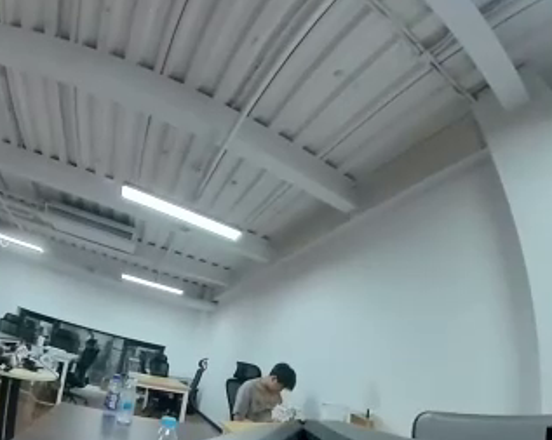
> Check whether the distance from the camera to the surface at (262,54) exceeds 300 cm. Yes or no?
no
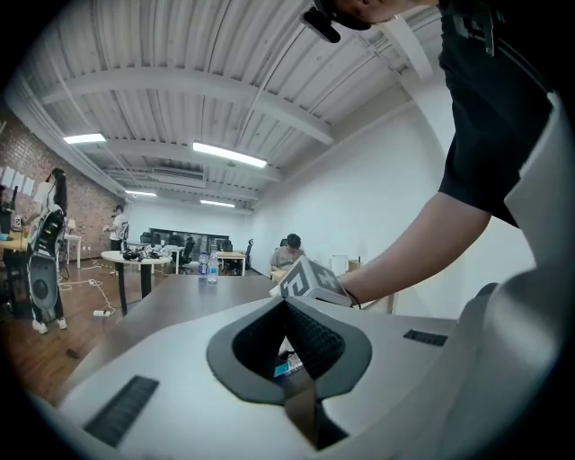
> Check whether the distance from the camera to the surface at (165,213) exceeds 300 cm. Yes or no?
yes
